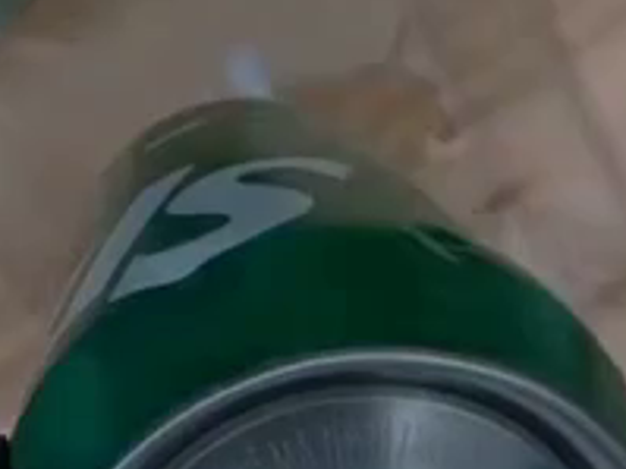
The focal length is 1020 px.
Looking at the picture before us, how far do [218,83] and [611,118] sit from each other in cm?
11.3

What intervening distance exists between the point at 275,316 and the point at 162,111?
0.749ft

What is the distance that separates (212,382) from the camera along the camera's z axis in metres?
0.08

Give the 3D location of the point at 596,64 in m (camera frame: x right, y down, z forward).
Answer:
(0.079, -0.047, 0.302)

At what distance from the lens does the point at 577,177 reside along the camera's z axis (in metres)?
0.30

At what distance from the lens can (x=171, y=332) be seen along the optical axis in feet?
0.29

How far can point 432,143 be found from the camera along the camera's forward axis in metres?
0.30

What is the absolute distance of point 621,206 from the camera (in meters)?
0.31

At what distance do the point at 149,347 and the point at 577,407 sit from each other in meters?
0.04

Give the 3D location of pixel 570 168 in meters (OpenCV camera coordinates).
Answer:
(0.073, -0.018, 0.305)

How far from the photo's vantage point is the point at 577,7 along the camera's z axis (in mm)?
301

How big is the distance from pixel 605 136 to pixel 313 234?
0.23 metres

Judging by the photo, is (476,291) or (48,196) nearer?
(476,291)

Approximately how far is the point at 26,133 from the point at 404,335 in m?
0.24

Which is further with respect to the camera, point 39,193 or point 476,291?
point 39,193

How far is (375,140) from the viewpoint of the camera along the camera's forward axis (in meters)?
0.30

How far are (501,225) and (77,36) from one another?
0.450 feet

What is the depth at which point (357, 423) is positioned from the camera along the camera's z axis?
0.08 meters

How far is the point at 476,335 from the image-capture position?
8.5cm

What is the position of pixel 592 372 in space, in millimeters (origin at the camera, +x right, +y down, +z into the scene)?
(24, 12, 90)
